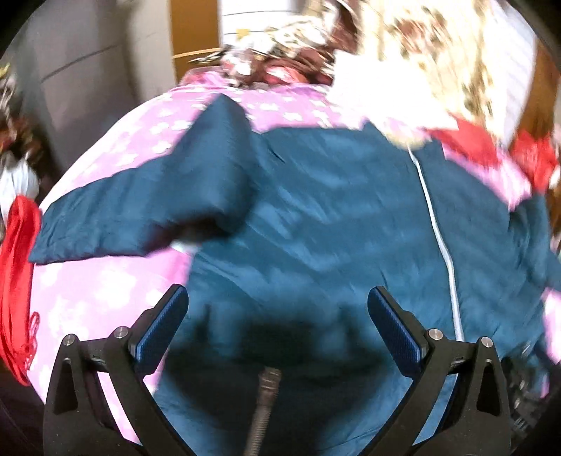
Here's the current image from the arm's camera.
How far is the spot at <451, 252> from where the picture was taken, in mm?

194 mm

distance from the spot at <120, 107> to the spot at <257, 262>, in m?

1.326 m

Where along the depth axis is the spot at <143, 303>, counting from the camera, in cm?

16.1 cm

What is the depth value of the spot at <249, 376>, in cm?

12.1 cm

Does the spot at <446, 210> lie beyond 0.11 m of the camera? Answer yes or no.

yes

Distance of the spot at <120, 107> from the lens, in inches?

33.2 in

